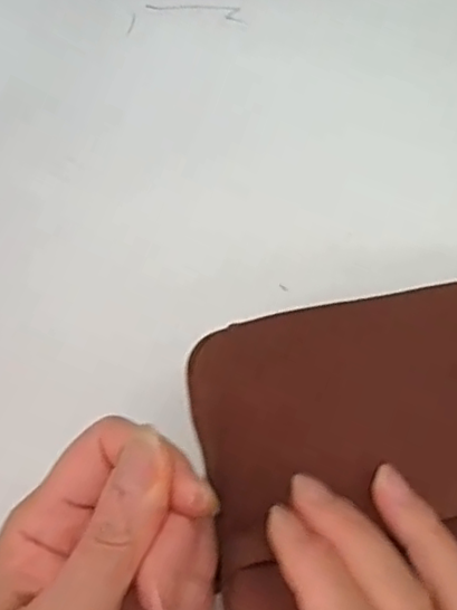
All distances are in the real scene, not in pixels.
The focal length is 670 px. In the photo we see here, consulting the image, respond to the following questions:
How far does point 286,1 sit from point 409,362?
34.6 centimetres

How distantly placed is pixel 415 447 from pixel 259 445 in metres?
0.055

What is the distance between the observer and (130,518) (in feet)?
0.696

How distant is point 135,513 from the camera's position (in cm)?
21.3

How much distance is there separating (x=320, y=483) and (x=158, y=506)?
5.4 cm

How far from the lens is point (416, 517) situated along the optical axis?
0.222 m

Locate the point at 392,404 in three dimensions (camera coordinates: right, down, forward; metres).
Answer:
(0.062, 0.037, 0.253)

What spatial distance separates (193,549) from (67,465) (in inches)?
1.91

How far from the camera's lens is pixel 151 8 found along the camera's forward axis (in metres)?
0.515

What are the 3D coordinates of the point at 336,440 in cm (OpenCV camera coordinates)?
(3.9, 4.8, 24.5)

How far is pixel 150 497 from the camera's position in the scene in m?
0.214

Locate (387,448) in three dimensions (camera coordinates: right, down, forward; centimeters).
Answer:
(5.7, 5.0, 24.2)

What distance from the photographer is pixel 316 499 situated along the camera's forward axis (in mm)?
225

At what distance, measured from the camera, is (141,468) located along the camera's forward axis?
21.5cm

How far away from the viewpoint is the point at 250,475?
0.793ft

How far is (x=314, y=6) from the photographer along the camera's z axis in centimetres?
49.2
